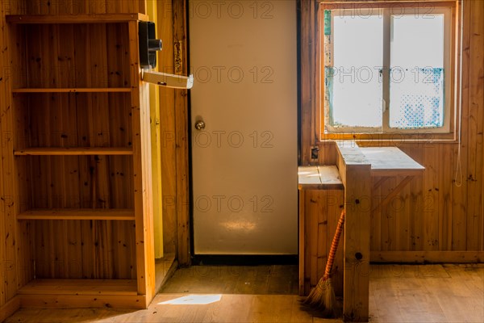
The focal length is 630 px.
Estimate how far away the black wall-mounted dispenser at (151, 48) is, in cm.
372.3
